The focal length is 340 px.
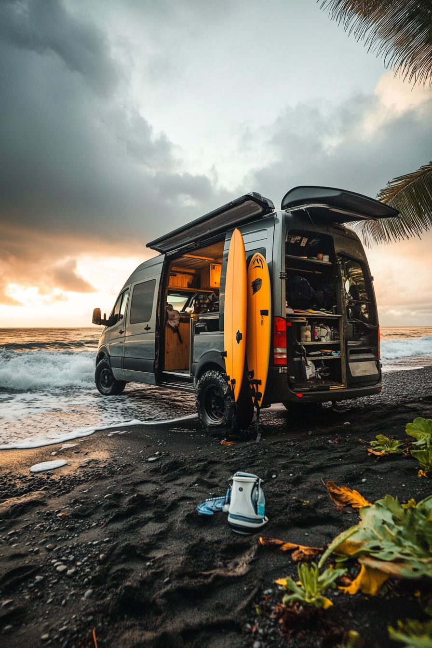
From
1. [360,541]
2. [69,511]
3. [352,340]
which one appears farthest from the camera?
[352,340]

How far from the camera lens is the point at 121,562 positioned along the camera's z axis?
1.77 metres

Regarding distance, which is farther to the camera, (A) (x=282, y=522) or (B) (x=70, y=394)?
(B) (x=70, y=394)

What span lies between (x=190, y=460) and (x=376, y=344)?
3245 millimetres

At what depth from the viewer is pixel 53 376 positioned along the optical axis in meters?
9.88

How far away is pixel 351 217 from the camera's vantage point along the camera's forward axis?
4.44 meters

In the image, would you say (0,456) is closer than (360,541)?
No

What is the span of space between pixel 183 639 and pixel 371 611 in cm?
69

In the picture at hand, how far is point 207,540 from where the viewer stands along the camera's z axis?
1872mm

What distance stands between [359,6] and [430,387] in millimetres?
6501

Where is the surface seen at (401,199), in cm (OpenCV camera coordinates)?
(328, -220, 604)

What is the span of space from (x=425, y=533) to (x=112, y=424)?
186 inches

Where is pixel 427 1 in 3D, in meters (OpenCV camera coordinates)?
(2.77, -4.22, 4.46)

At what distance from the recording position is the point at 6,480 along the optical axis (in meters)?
3.13

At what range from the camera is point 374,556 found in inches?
50.5

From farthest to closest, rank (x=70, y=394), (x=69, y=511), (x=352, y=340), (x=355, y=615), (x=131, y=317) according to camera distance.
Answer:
(x=70, y=394), (x=131, y=317), (x=352, y=340), (x=69, y=511), (x=355, y=615)

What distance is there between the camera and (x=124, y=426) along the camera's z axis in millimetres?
5148

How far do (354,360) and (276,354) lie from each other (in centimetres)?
145

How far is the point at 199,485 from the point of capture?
2.66 meters

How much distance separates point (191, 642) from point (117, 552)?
0.74 meters

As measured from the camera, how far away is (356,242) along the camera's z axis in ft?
16.3

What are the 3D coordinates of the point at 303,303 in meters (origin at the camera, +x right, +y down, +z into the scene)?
(1.20, -0.29, 4.67)
